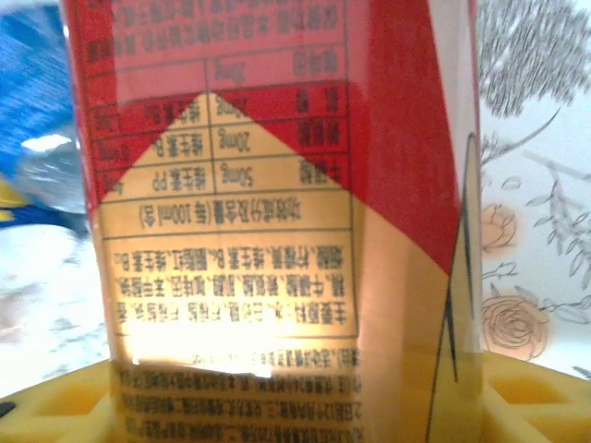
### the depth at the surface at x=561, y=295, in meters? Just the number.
0.136

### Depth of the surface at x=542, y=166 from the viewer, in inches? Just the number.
5.6

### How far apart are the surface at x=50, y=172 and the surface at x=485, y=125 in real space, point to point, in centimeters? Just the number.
16.2

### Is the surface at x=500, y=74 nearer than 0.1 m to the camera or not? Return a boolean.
false

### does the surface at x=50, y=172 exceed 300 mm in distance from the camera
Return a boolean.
false

